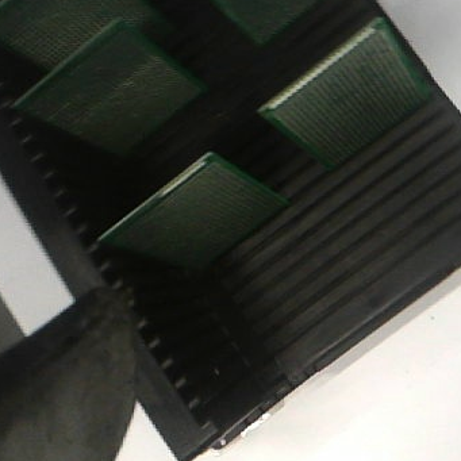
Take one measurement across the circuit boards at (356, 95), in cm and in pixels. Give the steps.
Actual size: about 6.0 cm
Endpoints: (296, 141), (406, 57)
Size in the image = sqrt((406 - 296)^2 + (141 - 57)^2) = 138 px
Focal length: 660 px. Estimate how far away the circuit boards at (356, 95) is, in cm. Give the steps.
Depth = focal length * actual size / size in the image = 660 * 6.0 / 138 = 28.7 cm
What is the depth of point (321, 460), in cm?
34.2
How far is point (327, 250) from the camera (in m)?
0.325
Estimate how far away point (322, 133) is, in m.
0.298
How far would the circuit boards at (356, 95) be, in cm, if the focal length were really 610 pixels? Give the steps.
Depth = focal length * actual size / size in the image = 610 * 6.0 / 138 = 26.5 cm
